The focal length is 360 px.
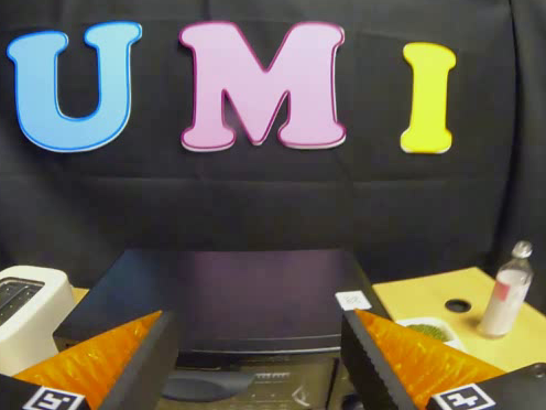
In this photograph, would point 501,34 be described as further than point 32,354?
Yes

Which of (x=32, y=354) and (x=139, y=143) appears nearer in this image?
(x=32, y=354)

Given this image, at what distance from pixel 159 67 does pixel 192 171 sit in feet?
0.87

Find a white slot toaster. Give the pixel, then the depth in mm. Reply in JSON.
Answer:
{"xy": [8, 316], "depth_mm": 324}

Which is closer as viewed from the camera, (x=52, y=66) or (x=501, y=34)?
(x=52, y=66)

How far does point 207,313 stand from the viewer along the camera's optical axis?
0.34 metres

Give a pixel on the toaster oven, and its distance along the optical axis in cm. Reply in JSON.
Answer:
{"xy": [238, 320], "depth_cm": 32.6}

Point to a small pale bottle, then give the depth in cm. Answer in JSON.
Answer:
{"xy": [509, 291], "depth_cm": 45.9}

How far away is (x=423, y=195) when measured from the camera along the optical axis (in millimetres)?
879

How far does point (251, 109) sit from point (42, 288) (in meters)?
0.56

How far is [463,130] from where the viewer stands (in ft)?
2.83

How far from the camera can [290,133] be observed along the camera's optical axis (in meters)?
0.77

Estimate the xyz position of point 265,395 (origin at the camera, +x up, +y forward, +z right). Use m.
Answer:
(-0.210, 0.302, -0.005)

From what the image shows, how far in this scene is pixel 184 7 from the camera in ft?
2.15

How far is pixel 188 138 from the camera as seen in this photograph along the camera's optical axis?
73.2cm

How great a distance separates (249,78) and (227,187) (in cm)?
27.4

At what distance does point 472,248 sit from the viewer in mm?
978

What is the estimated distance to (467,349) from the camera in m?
0.47

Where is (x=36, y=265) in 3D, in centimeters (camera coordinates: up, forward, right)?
(-18.4, 73.4, -56.8)

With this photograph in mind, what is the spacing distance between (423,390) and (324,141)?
2.444 feet
